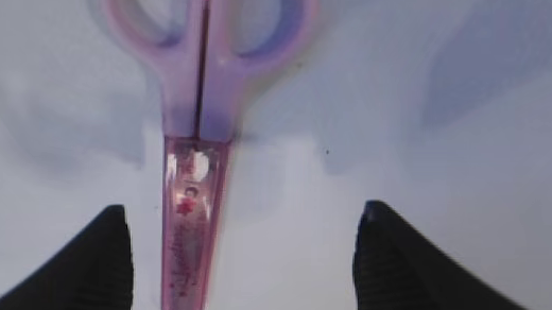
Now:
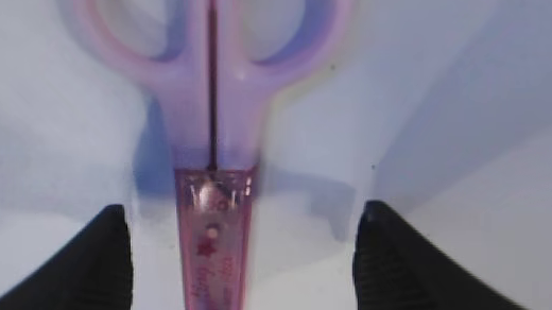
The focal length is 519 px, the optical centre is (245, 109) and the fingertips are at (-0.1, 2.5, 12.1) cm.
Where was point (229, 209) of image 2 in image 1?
[206, 175]
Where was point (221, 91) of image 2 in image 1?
[207, 74]
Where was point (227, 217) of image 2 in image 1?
[204, 181]
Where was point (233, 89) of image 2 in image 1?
[217, 73]
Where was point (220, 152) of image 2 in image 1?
[202, 125]
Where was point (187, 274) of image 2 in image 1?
[166, 230]
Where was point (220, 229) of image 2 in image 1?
[196, 192]
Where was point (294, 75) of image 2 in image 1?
[267, 66]
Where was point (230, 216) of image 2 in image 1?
[206, 180]
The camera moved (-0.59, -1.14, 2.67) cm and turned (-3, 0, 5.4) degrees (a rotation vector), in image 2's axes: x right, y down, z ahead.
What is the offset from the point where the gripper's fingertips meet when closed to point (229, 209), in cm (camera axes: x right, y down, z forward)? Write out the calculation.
Match in image 1: (206, 175)
Lens distortion: small
Without the rotation = (206, 175) rotated by (3, 0, -5.4) degrees = (211, 151)
Parallax in y = 151 - 209 = -58 px
Pixels from centre = 151 - 109 = 42 px
Depth = (focal length × move down - pixels from centre × move ahead) / parallax = (519 × (-1.14) - 42 × 2.67) / (-58) = (-591.66 - 112.14) / (-58) = -703.8 / (-58) = 12.1 cm
Right of the camera = (x - centre x) × depth / focal length = (229 - 245) × 12.1 / 519 = -0.4 cm
Down from the camera = (y - centre y) × depth / focal length = (209 - 109) × 12.1 / 519 = 2.3 cm
From the fingertips = (right, down, depth) - fingertips = (-0.4, 2.3, 12.1) - (-0.1, 2.5, 12.1) = (-0.3, -0.2, 0.0) cm
Between the fingers? yes
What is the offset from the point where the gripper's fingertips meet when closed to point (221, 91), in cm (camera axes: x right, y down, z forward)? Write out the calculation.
Match in image 1: (207, 74)
Lens distortion: small
Without the rotation = (207, 74) rotated by (3, 0, -5.4) degrees = (202, 50)
Parallax in y = 50 - 91 = -41 px
Pixels from centre = 50 - 109 = -59 px
Depth = (focal length × move down - pixels from centre × move ahead) / parallax = (519 × (-1.14) - (-59) × 2.67) / (-41) = (-591.66 - (-157.53)) / (-41) = -434.13 / (-41) = 10.6 cm
Right of the camera = (x - centre x) × depth / focal length = (221 - 245) × 10.6 / 519 = -0.5 cm
Down from the camera = (y - centre y) × depth / focal length = (91 - 109) × 10.6 / 519 = -0.4 cm
From the fingertips = (right, down, depth) - fingertips = (-0.5, -0.4, 10.6) - (-0.1, 2.5, 12.1) = (-0.4, -2.9, -1.5) cm
Between the fingers? no
